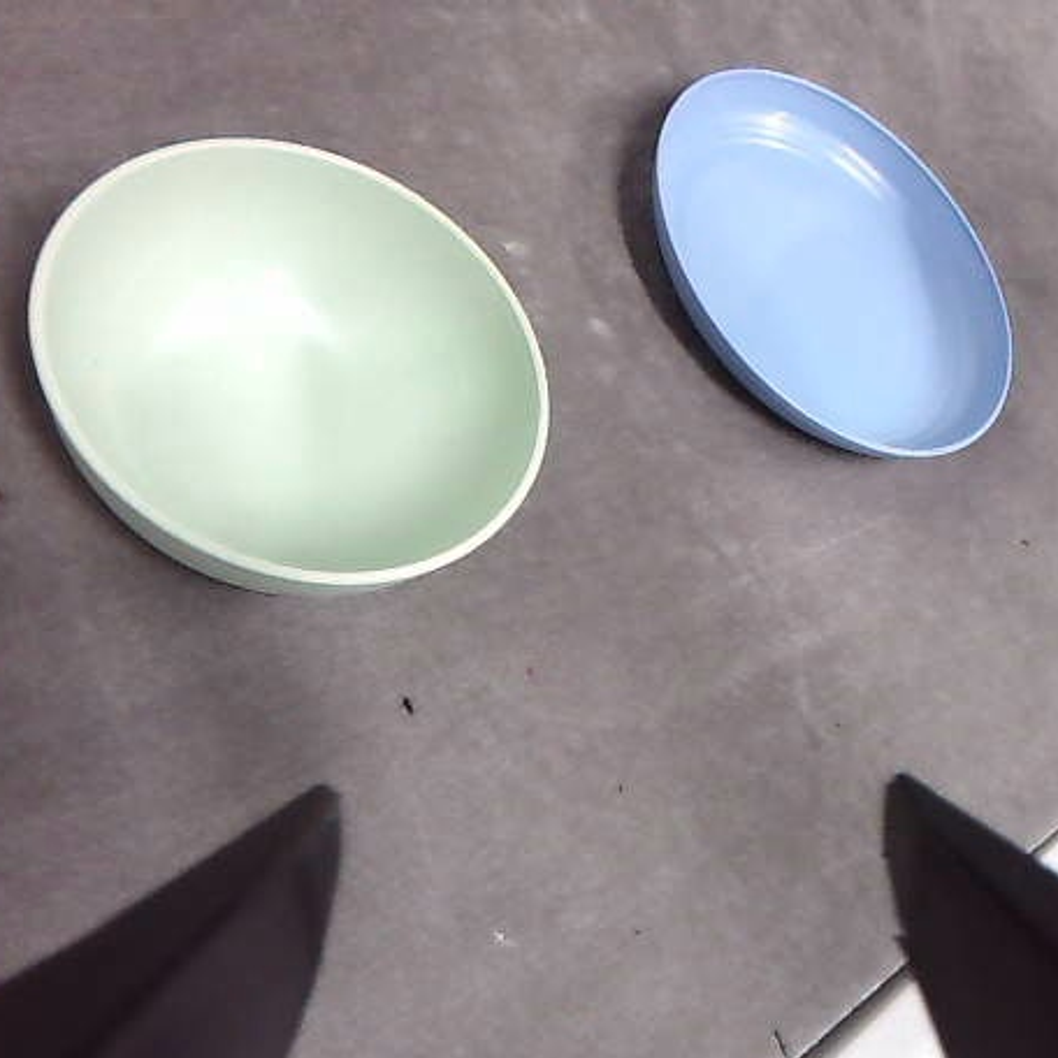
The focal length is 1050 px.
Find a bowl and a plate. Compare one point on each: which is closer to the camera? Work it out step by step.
Bowl: at (286, 358), depth ≈ 33.3 cm
Plate: at (831, 258), depth ≈ 50.0 cm
Depths: 33.3 < 50.0
Answer: bowl
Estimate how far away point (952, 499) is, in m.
0.485
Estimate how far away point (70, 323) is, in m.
0.268
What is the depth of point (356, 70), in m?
0.404
